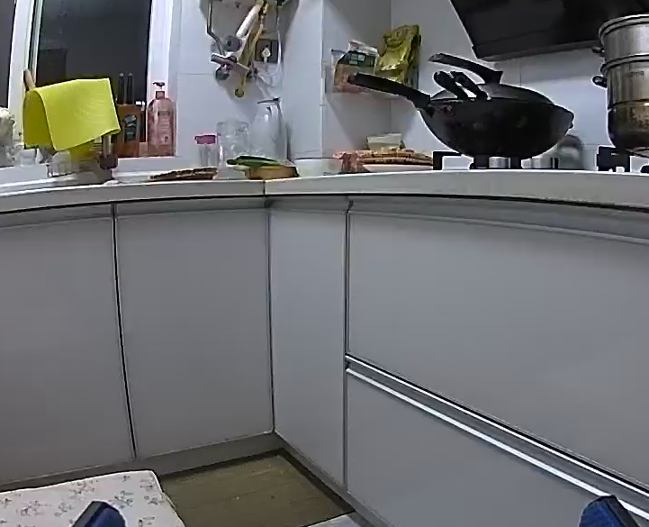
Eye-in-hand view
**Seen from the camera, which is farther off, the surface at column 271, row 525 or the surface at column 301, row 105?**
surface at column 301, row 105

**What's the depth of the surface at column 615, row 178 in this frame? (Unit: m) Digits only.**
0.56

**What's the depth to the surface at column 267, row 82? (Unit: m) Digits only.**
1.94

